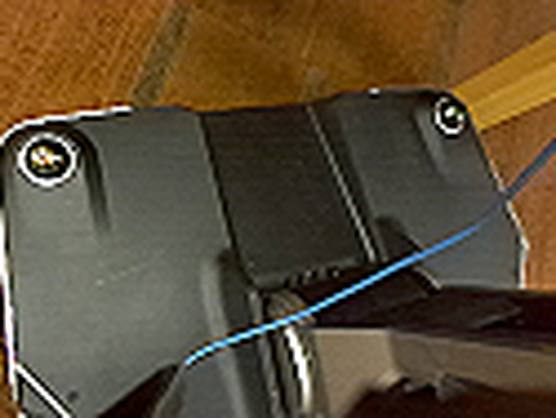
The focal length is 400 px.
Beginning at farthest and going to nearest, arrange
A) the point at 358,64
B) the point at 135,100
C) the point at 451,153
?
the point at 358,64, the point at 135,100, the point at 451,153

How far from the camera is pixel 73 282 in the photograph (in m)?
0.383

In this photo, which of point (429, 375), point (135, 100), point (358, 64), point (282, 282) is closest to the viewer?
point (429, 375)

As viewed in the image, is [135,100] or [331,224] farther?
[135,100]

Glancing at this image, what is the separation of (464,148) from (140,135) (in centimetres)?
45.4

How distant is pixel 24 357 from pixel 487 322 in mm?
383

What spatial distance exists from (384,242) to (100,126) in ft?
1.194

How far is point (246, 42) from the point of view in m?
0.853

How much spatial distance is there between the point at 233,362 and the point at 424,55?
0.931m

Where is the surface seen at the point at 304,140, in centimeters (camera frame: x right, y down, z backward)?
(3.5, -9.4, -55.5)

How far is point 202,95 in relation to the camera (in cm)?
79.0

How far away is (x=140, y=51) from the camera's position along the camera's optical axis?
75.6cm

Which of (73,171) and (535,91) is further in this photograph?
(535,91)

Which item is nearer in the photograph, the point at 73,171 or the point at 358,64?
the point at 73,171

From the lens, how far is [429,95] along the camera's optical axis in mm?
608

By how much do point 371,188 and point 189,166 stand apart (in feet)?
0.775

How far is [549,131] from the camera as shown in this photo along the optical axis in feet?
3.804

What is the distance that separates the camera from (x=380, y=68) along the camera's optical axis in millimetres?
980

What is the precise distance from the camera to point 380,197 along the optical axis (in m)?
0.535

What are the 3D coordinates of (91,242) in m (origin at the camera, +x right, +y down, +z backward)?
(-0.191, 0.034, -0.397)

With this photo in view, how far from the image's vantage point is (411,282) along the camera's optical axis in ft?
1.291

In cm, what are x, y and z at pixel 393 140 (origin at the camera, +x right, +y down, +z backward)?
(15.6, -9.4, -56.8)

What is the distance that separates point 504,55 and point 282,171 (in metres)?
0.941
